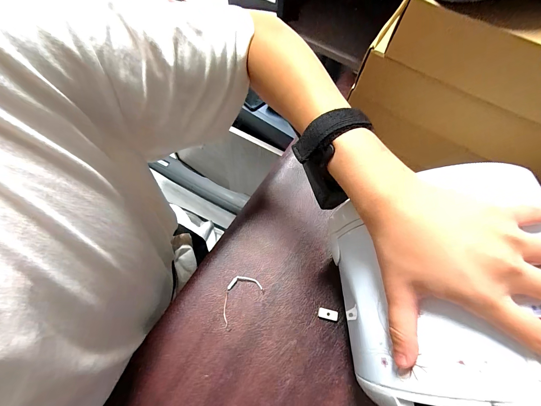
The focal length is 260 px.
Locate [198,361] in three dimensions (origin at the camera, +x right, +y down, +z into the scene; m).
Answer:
(-0.091, 0.200, 0.331)

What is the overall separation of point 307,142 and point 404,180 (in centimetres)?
8.3

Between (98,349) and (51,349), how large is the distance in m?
0.058

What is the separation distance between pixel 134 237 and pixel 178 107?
0.451 ft

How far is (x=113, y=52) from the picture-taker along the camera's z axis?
19.5 centimetres

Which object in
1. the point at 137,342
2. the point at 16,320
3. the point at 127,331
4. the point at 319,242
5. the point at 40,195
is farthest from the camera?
the point at 319,242

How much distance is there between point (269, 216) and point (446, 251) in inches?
10.91

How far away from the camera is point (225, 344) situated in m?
0.342

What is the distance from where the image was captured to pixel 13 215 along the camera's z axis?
163 millimetres

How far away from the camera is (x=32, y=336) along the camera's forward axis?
0.162 m

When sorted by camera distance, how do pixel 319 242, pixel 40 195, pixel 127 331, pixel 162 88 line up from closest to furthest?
pixel 40 195 < pixel 162 88 < pixel 127 331 < pixel 319 242

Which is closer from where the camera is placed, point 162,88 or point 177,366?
point 162,88

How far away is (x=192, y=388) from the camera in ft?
1.047

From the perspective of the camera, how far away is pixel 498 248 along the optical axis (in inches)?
6.64

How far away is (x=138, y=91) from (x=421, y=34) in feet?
0.917

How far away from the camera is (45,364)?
0.171 m

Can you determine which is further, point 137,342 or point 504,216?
point 137,342

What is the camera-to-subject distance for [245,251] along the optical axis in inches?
15.63

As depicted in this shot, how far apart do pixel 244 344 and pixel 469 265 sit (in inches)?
10.97

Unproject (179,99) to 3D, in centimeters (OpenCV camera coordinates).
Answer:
(-8.7, -9.9, 25.2)

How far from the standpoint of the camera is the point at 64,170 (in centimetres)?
18.8

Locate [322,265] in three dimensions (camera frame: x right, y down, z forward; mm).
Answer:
(77, 92, 390)
